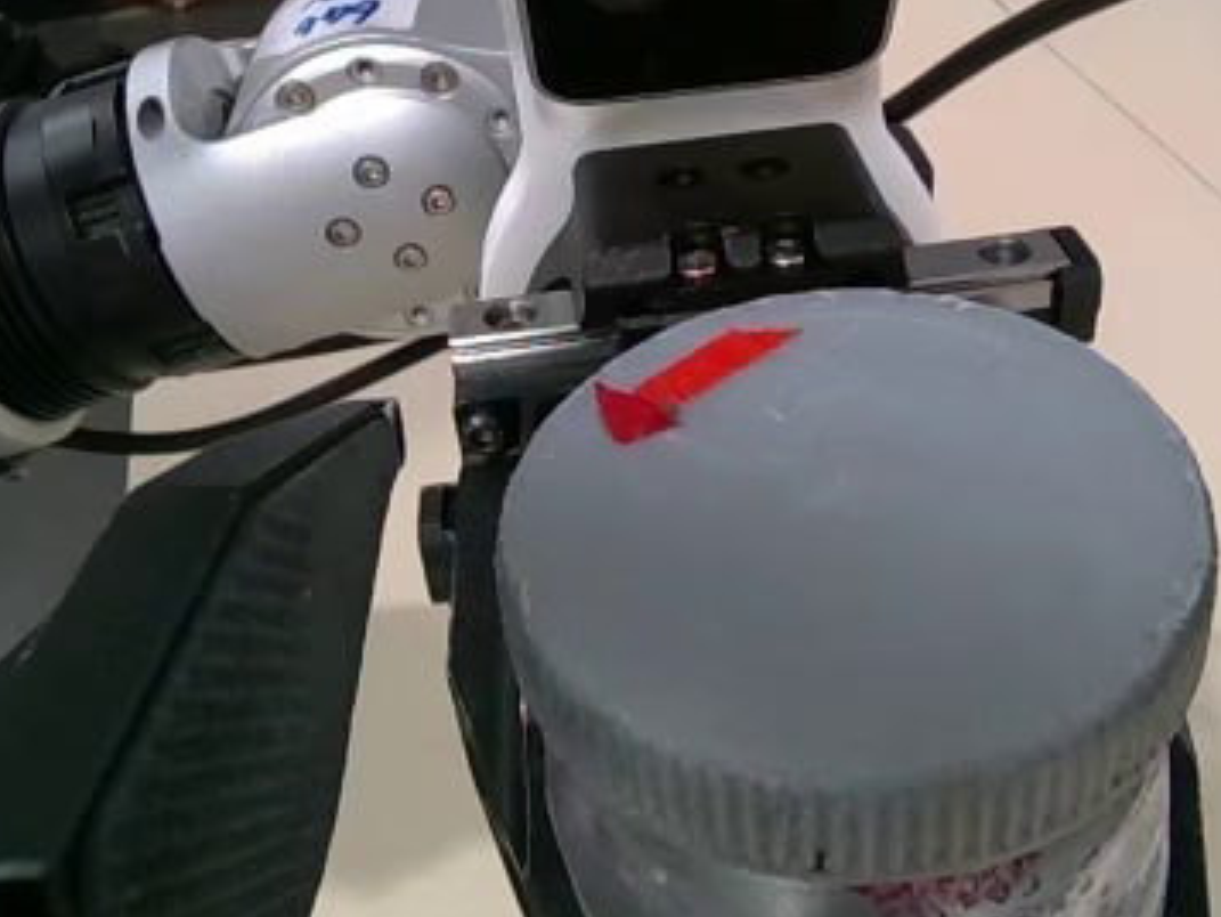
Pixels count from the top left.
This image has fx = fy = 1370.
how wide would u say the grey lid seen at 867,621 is 47 mm
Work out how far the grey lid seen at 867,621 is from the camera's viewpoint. 84 mm
